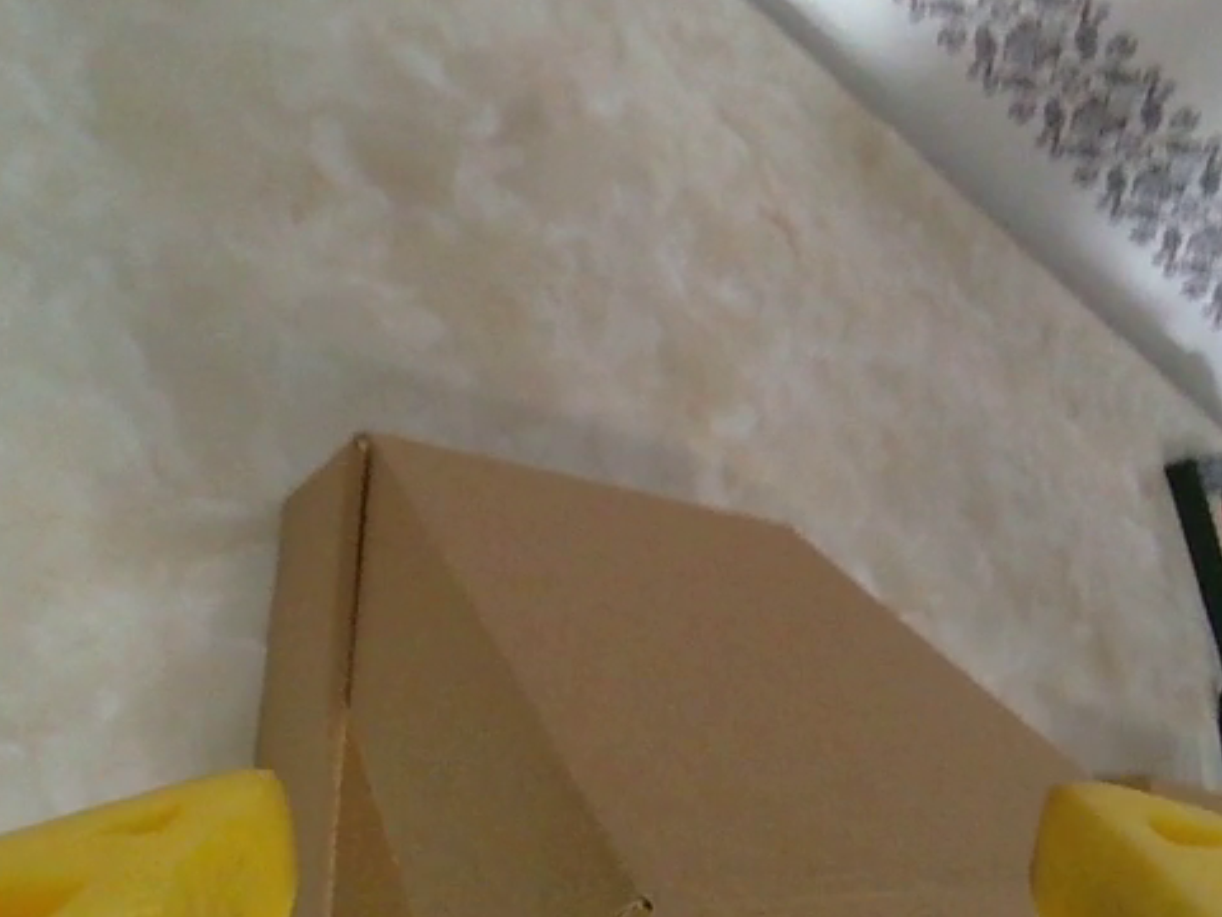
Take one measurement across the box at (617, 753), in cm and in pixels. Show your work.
Actual size ≈ 19.1 cm
Edges: (260, 751), (1062, 757)
Size in pixels = sqrt((1062 - 260)^2 + (757 - 751)^2) = 802 px
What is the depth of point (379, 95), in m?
0.333
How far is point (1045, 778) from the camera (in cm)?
21.6
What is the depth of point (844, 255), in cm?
46.8
